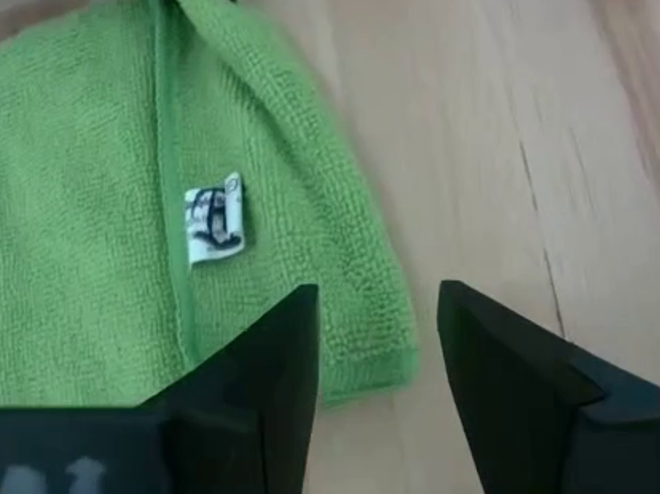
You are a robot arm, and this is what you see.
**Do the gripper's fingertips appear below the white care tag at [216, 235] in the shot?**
Yes.

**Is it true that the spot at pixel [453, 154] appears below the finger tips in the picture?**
No.

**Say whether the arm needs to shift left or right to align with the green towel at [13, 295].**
Confirmed: left.

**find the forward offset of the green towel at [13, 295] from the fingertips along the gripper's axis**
5.5 cm forward.

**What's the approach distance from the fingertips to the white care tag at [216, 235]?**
That'd be 4.3 cm.

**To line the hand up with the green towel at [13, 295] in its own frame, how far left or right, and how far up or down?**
It's 11.6 cm to the left and 2.8 cm down.

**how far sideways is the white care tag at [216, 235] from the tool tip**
About 4.3 cm to the left, I think.

